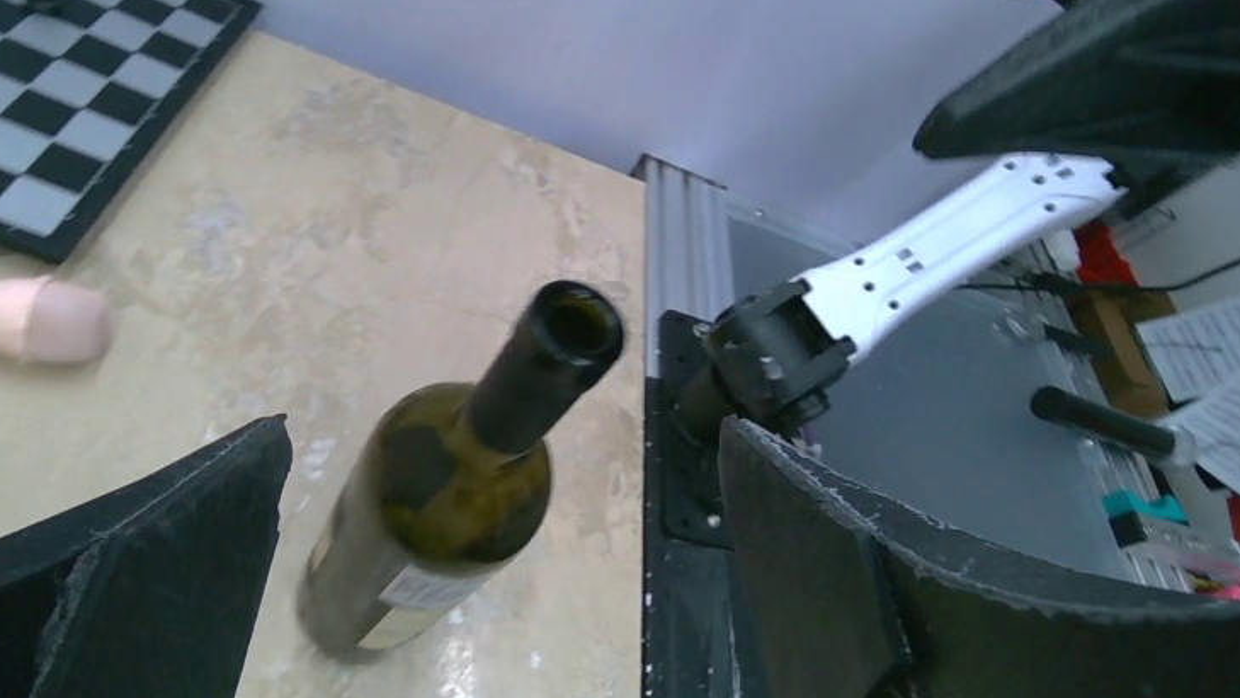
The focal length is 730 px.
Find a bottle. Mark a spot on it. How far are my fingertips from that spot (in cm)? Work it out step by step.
Where the fingertips would meet: pixel (502, 435), depth ≈ 14.8 cm
Bottle: pixel (446, 497), depth ≈ 25.1 cm
Forward = object depth - fingertip depth = 25.1 - 14.8 = 10.3 cm
Right of the fingertips ≈ -2.5 cm
Down from the fingertips ≈ 3.9 cm
Total distance = √(forward² + right² + down²) = √(10.3² + (-2.5)² + 3.9²) = 11.3 cm
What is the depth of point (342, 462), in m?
0.46
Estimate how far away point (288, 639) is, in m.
0.39
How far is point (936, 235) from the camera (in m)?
0.46
